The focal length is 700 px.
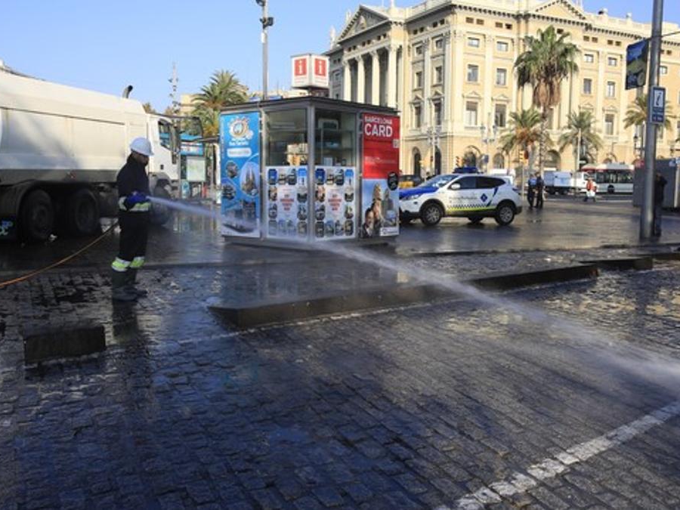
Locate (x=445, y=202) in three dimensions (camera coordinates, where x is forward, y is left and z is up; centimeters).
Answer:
(2294, -349, 172)

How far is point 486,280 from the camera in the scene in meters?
9.42

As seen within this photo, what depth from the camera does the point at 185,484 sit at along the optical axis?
3507 mm

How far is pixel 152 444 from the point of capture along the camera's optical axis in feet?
13.2

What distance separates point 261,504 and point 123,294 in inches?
216

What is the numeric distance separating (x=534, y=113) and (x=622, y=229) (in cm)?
5758

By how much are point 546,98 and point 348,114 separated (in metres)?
53.9

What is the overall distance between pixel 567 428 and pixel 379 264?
7.65 meters

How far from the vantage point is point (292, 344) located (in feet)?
21.0

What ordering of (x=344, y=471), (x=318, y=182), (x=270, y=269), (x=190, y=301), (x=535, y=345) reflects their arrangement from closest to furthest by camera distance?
(x=344, y=471) → (x=535, y=345) → (x=190, y=301) → (x=270, y=269) → (x=318, y=182)

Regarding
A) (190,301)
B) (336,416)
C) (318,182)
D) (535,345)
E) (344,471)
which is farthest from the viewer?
(318,182)

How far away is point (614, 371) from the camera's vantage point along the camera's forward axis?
5655 mm

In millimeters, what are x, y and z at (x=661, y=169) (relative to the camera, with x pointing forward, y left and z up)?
(35186, -16464, 4373)

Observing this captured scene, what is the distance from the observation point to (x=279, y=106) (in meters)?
13.5

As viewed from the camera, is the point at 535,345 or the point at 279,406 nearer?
the point at 279,406

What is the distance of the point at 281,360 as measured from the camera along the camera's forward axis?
5.85 m

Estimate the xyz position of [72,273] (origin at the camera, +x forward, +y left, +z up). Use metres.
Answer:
(10.47, 3.98, -0.28)

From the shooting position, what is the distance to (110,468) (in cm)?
369

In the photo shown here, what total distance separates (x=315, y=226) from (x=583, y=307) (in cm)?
657

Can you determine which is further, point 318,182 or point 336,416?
point 318,182

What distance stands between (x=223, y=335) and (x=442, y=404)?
267 centimetres

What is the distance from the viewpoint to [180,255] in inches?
513

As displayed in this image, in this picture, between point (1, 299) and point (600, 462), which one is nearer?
point (600, 462)
